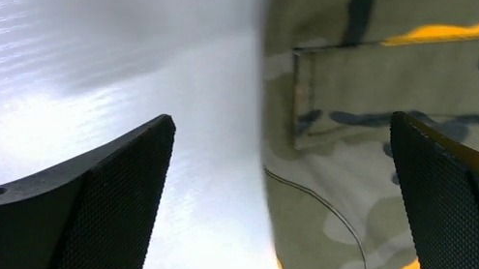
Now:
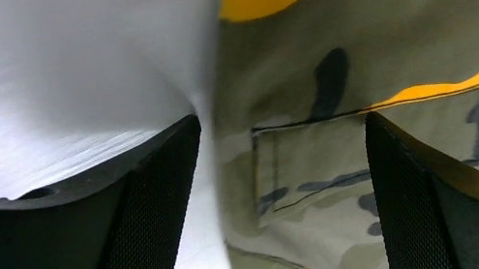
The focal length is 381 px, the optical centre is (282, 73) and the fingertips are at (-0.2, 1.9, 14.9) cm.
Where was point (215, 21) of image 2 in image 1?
out of view
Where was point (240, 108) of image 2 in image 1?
[286, 29]
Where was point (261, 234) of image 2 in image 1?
[296, 160]
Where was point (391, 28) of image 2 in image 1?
out of view
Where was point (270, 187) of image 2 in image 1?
[307, 106]
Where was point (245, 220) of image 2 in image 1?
[283, 139]
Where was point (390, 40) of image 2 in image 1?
out of view
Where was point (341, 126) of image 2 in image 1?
[367, 55]
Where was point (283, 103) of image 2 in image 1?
[320, 27]
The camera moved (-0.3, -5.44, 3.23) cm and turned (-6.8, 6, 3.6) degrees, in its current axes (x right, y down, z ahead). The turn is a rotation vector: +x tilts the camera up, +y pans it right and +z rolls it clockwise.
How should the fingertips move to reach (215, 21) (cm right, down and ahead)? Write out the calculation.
Match in image 1: out of view, so can't triangulate
Depth ≈ 13.4 cm
Right of the camera = (x − centre x) × depth ÷ focal length = (215 − 282) × 13.4 ÷ 381 = -2.4 cm
Down from the camera = (y − centre y) × depth ÷ focal length = (21 − 73) × 13.4 ÷ 381 = -1.8 cm
From the fingertips = (right, down, depth) − fingertips = (-2.4, -1.8, 13.4) − (-0.2, 1.9, 14.9) = (-2.2, -3.7, -1.5) cm
Between the fingers? no
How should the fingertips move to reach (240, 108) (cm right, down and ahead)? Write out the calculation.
Match in image 1: (286, 29)
Lens distortion: small
Corrected for the turn = (286, 29) rotated by (6.8, -6, -3.6) degrees = (241, -17)
Shift in y = -17 − 108 = -125 px
Pixels from centre = -17 − 73 = -90 px
Depth = (focal length × move down − pixels from centre × move ahead) ÷ shift = (381 × (-5.44) − (-90) × 3.23) ÷ (-125) = (-2072.64 − (-290.7)) ÷ (-125) = -1781.94 ÷ (-125) = 14.3 cm
Right of the camera = (x − centre x) × depth ÷ focal length = (240 − 282) × 14.3 ÷ 381 = -1.6 cm
Down from the camera = (y − centre y) × depth ÷ focal length = (108 − 73) × 14.3 ÷ 381 = 1.3 cm
From the fingertips = (right, down, depth) − fingertips = (-1.6, 1.3, 14.3) − (-0.2, 1.9, 14.9) = (-1.4, -0.6, -0.6) cm
Between the fingers? yes
